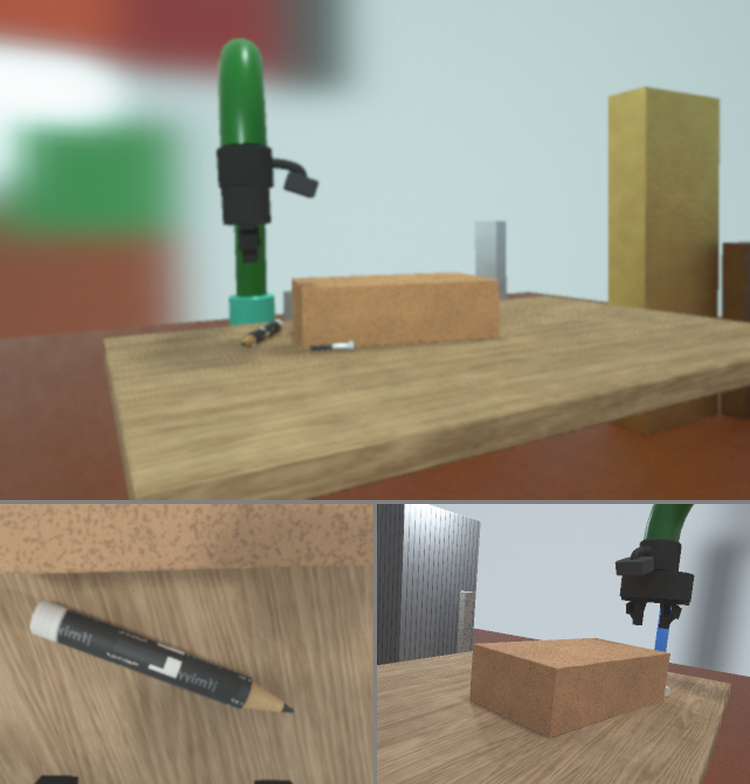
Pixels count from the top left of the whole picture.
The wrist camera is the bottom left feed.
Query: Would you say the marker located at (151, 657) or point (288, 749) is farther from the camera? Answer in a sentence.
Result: Of the marker located at (151, 657) and point (288, 749), the one with the larger depth is point (288, 749).
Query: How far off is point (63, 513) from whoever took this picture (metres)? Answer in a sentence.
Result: The distance between the lens and point (63, 513) is 0.111 m.
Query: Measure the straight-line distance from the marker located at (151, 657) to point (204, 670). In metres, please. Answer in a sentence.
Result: distance from the marker located at (151, 657) to point (204, 670) is roughly 0.026 m
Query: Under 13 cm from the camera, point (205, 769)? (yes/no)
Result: no
